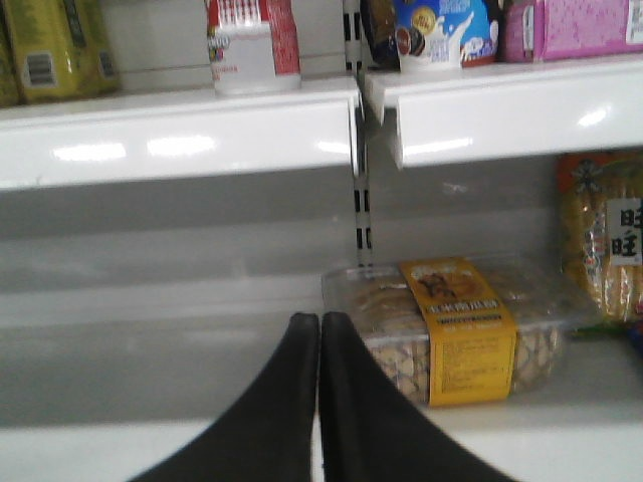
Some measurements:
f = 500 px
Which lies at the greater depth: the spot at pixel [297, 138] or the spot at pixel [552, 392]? the spot at pixel [552, 392]
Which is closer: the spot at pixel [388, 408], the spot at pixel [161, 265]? the spot at pixel [388, 408]
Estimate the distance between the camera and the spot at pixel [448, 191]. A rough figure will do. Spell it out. twenty-three inches
